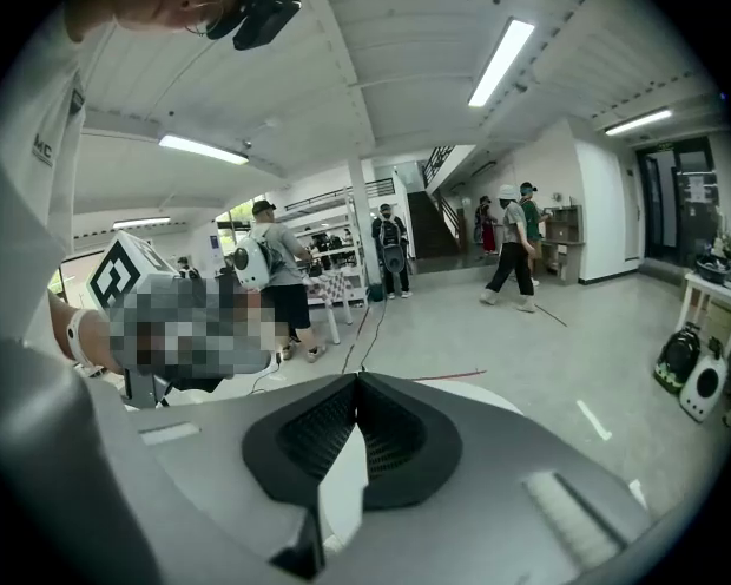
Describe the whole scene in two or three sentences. This is a fisheye view of a bright indoor room with a pale floor, white walls and long ceiling lights. Several people stand or walk around, some of them wearing hats and carrying gear on their backs. There are racks and tables in the room, and a staircase rises at the back.
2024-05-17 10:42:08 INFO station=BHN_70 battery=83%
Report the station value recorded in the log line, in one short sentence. The station value is BHN_70.
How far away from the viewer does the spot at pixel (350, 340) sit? ~2.11 metres
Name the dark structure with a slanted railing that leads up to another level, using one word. Stairs
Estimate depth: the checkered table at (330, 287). ~1.97 metres
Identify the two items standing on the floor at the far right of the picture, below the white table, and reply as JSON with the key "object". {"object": "backpacks"}
